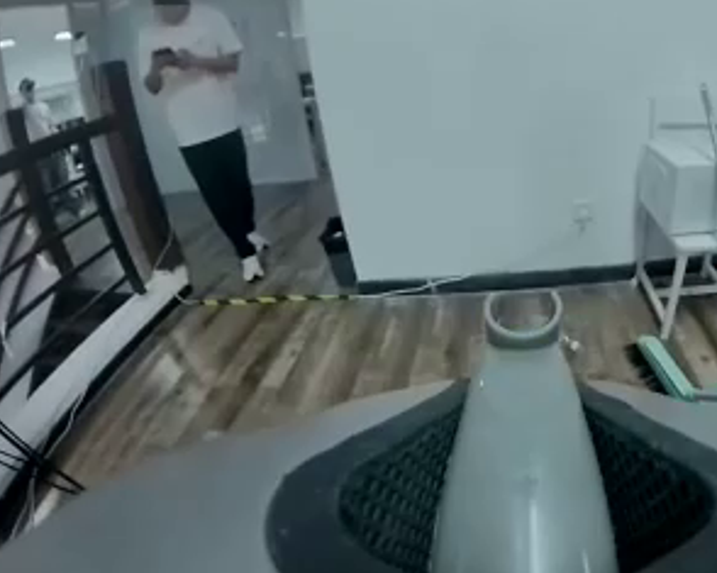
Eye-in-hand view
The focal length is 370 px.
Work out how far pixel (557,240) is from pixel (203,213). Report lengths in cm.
305.0
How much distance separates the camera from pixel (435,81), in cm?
116.6
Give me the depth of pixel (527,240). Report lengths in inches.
55.0
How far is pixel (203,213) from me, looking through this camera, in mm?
3426
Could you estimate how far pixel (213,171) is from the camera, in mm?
1946
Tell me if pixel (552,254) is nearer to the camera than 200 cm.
Yes.
